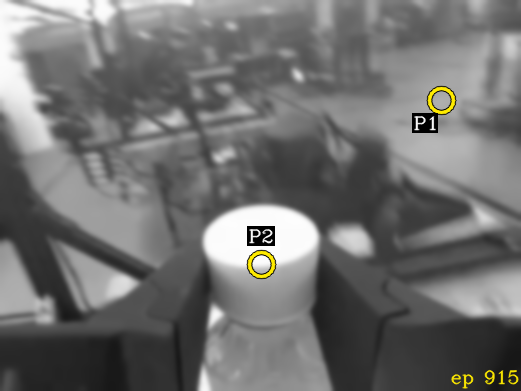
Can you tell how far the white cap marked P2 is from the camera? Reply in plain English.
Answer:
The z-distance from the camera to the white cap marked P2 is 0.081 meters.
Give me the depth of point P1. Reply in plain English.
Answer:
Point P1 lies at roughly 3.640 meters from the camera.
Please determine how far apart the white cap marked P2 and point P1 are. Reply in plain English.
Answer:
The distance separating the white cap marked P2 and point P1 is roughly 4.084 meters.
